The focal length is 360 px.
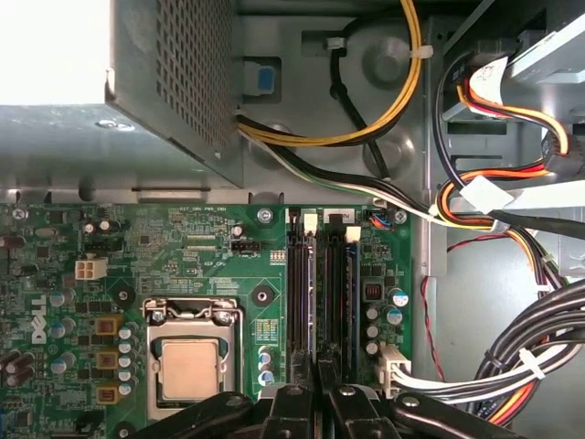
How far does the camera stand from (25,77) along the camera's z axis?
53 millimetres

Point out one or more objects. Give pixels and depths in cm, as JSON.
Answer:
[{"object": "silver processor", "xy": [190, 365], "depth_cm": 18.9}]

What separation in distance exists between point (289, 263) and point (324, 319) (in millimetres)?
34

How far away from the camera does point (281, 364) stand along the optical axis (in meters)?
0.193

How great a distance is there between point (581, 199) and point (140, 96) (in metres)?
0.111

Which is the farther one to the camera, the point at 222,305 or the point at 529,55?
the point at 222,305

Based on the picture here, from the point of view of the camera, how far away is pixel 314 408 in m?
0.103

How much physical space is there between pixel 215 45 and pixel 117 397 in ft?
0.587

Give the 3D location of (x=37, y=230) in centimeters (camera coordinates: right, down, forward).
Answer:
(-13.7, 0.3, 19.3)

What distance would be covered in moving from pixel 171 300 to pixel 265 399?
0.106m

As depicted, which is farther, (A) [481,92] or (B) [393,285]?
(B) [393,285]

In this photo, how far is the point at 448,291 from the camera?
0.209 m

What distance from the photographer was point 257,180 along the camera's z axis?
0.665 feet

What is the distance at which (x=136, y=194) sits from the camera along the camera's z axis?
199 millimetres

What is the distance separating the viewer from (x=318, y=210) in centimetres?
18.9

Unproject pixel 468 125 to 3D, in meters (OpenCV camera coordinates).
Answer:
(0.098, -0.055, 0.200)

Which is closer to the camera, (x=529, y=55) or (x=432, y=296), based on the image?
(x=529, y=55)

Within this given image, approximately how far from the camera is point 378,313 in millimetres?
187
